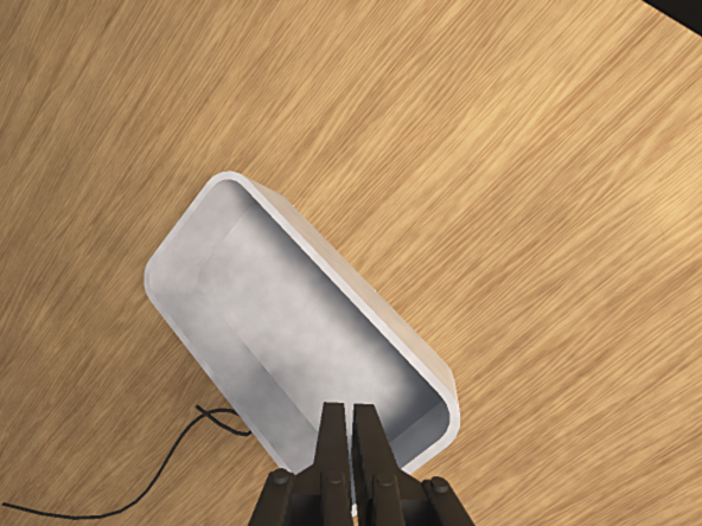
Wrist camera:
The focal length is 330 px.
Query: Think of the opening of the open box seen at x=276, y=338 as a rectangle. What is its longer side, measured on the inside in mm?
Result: 225 mm
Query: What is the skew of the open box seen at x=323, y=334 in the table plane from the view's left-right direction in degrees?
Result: 45°
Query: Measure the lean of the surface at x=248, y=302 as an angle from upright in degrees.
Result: 90°
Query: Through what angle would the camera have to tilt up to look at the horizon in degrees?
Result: 76°
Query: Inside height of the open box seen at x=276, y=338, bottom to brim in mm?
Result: 56 mm
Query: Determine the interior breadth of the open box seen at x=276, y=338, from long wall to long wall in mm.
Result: 114 mm
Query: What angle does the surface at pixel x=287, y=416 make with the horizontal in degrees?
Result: 90°
